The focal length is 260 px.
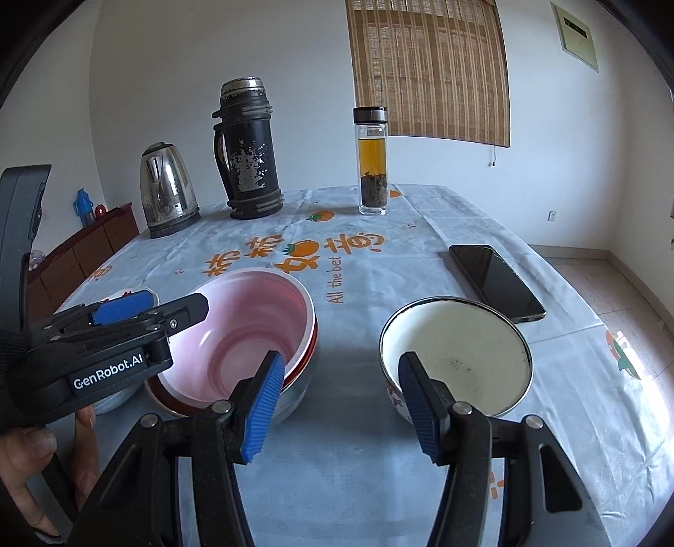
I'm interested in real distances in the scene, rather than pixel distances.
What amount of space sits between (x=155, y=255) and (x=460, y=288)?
536mm

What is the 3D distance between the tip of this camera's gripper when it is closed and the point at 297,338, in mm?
49

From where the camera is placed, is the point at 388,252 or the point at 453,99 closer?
the point at 388,252

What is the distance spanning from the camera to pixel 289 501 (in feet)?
0.36

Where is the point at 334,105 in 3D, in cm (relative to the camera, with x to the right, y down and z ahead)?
(-2.9, -116.9, 133.4)

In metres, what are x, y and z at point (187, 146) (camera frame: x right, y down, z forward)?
(-1.099, -1.045, 1.425)

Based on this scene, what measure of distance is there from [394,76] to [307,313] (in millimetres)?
1791

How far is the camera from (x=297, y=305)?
167mm

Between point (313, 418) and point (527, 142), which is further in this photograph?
point (527, 142)

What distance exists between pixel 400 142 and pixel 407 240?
4.744 feet

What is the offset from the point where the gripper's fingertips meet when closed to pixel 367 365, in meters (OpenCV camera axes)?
(0.020, 0.021, 0.064)

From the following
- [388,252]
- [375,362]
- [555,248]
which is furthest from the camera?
[555,248]

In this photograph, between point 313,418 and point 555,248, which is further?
point 555,248

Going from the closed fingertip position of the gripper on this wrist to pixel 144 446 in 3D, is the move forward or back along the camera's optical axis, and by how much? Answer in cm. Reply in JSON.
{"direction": "back", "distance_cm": 7.9}

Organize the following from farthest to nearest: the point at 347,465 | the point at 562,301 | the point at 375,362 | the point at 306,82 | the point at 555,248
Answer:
the point at 555,248, the point at 306,82, the point at 562,301, the point at 375,362, the point at 347,465

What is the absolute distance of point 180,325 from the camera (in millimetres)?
127

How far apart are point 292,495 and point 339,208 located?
1.648 feet

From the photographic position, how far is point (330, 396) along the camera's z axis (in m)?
0.17

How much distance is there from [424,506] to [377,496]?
2.8 centimetres

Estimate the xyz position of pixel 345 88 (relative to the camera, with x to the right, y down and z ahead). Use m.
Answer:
(0.037, -1.268, 1.265)

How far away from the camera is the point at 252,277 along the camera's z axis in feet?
0.60

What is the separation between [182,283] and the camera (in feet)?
1.05

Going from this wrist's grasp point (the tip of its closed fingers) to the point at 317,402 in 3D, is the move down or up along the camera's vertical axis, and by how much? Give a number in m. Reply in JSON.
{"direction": "down", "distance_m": 0.041}

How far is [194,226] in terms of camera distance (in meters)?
0.54

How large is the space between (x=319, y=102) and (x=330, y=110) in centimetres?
9.5

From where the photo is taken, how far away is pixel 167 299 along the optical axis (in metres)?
0.29

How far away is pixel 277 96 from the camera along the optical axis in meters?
1.28
